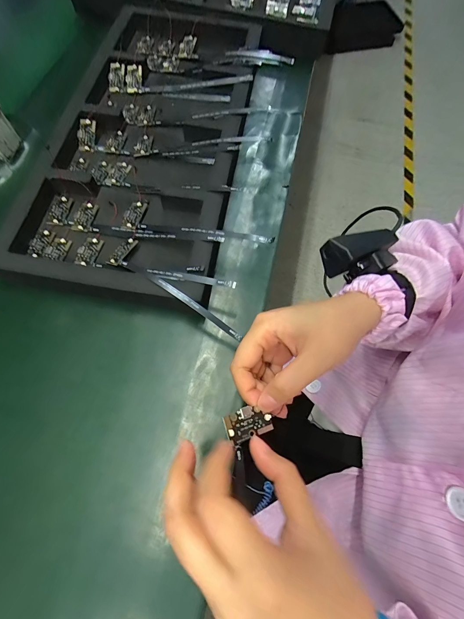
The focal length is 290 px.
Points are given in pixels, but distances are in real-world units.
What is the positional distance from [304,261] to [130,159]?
972 millimetres

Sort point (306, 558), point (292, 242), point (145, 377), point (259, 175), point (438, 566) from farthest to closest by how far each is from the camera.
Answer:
point (292, 242) > point (259, 175) > point (145, 377) > point (438, 566) > point (306, 558)

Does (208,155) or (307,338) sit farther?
(208,155)

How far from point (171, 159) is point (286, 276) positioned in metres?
0.84

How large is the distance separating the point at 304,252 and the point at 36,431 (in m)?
1.18

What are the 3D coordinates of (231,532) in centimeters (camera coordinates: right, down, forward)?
(0.0, 10.5, 13.0)

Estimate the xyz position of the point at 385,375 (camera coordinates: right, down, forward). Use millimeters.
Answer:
(178, 78, 335)

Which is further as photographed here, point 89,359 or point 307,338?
point 89,359

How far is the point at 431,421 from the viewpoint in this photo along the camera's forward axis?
22.2 centimetres

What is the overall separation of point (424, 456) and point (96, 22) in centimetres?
74.2

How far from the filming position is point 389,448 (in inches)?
9.68

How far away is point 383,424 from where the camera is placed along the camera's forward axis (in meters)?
0.26

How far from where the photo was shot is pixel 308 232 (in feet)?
4.29

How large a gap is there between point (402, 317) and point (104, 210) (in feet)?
1.06

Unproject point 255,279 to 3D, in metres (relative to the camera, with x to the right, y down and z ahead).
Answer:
(0.026, -0.032, 0.319)

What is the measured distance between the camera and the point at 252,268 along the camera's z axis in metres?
0.32

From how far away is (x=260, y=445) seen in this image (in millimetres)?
182

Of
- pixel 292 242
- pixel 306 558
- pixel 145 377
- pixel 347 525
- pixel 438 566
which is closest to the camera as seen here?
pixel 306 558

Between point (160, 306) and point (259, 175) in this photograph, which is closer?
point (160, 306)

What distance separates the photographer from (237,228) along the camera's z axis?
0.35 meters

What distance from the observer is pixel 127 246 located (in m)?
0.31

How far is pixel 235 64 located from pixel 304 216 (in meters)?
0.98

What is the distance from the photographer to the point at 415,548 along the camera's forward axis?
19.2 cm
